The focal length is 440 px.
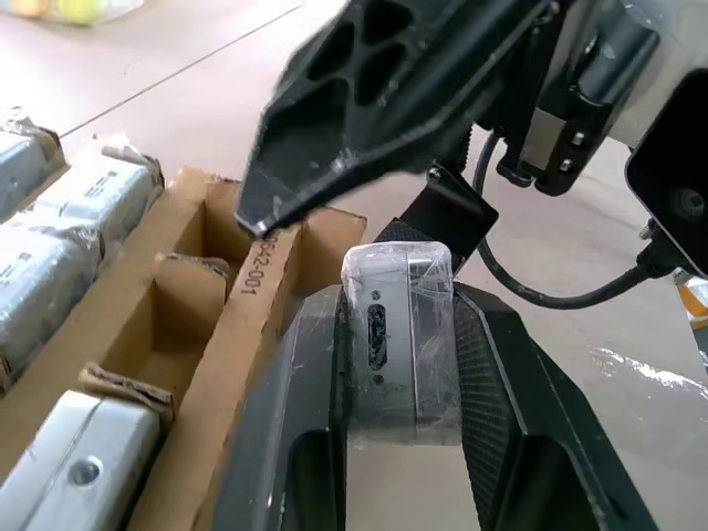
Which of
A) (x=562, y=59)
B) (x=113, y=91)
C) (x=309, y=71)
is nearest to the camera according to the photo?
(x=309, y=71)

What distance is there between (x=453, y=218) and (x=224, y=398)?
0.289 feet

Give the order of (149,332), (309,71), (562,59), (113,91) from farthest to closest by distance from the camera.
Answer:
1. (113,91)
2. (149,332)
3. (562,59)
4. (309,71)

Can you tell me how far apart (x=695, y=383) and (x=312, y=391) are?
0.246 m

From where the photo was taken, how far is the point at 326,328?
8.0 cm

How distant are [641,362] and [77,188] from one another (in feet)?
0.890

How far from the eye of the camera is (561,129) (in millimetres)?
95

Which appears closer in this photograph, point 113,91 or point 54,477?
point 54,477

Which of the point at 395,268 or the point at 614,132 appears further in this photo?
the point at 614,132

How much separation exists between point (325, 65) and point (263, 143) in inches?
0.58

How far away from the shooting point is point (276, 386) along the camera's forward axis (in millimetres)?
67

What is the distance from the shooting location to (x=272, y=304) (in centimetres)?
15.5

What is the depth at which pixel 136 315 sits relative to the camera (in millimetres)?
143

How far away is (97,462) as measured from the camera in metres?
0.097

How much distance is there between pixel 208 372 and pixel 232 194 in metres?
0.081

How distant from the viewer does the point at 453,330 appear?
0.088 meters

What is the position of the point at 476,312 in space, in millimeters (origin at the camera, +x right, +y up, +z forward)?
(23, -8, 81)

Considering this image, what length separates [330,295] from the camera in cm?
9.2

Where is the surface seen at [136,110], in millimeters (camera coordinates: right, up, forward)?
(-144, 104, 287)

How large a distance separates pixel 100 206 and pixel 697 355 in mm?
301

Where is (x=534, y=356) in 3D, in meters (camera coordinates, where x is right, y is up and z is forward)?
(0.029, -0.014, 0.068)

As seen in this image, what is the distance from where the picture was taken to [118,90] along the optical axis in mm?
297

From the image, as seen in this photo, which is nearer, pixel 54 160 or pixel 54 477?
pixel 54 477
